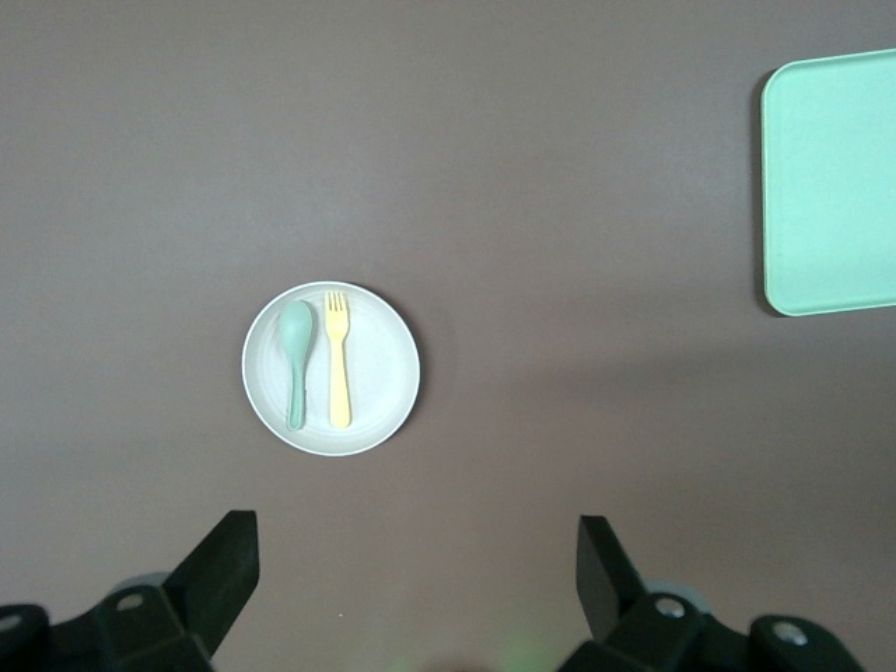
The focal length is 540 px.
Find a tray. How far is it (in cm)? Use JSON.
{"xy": [832, 182], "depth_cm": 57.7}
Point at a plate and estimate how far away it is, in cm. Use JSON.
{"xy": [382, 368], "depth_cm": 62.2}
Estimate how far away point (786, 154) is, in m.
0.574
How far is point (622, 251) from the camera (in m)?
0.599
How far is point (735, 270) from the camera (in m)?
0.600
